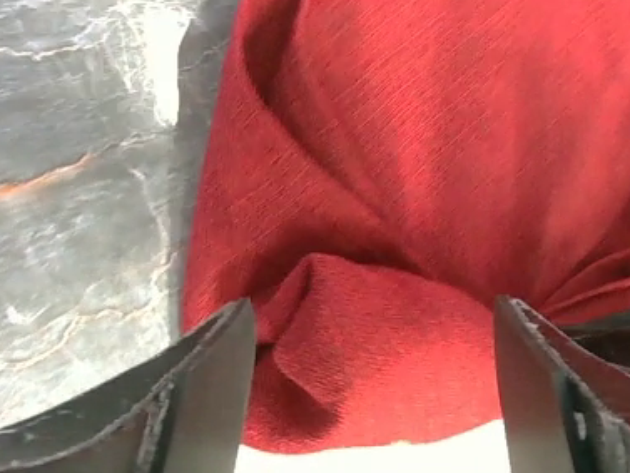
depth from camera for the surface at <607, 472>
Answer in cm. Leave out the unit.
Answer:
7.2
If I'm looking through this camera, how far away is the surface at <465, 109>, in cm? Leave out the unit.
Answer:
20.9
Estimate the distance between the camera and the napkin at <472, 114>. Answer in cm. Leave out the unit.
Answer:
21.1
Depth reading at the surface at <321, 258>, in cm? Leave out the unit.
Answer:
19.0
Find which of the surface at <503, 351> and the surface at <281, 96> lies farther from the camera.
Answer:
surface at <281, 96>
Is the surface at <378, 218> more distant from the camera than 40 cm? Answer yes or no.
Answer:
No.
